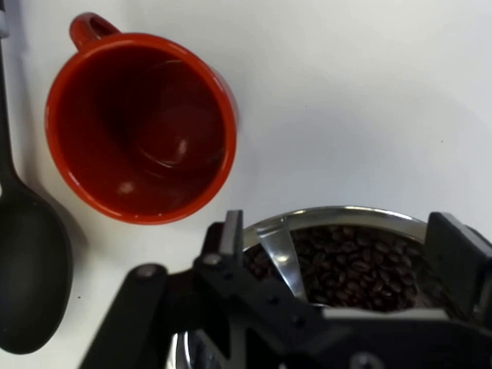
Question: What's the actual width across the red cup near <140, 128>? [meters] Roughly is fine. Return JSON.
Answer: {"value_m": 0.09}

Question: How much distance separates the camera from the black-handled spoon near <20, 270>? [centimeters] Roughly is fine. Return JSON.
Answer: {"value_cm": 26}

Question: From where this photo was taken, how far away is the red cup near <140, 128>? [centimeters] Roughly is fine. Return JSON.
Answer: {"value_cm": 26}

